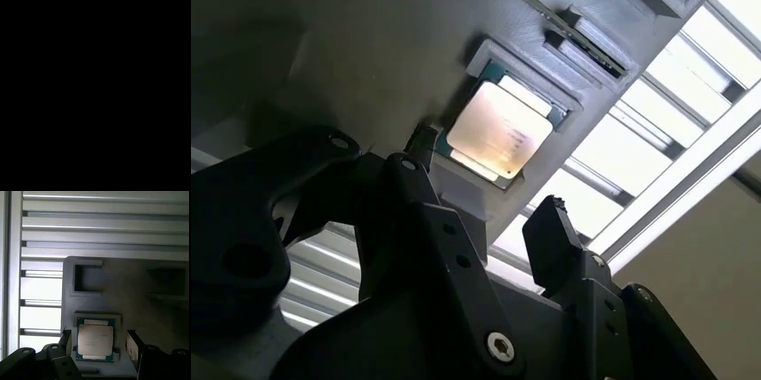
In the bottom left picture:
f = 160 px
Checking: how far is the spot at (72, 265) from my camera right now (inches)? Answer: Around 6.4 inches.
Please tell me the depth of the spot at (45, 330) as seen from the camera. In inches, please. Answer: Around 8.2 inches.
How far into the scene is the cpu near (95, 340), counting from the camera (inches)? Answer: Around 7.3 inches.
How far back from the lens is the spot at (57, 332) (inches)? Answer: Around 8.2 inches.
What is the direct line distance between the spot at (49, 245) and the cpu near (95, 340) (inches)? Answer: Around 5.4 inches.
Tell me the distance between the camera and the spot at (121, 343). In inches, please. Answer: Around 8.0 inches.
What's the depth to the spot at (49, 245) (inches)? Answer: Around 8.1 inches.
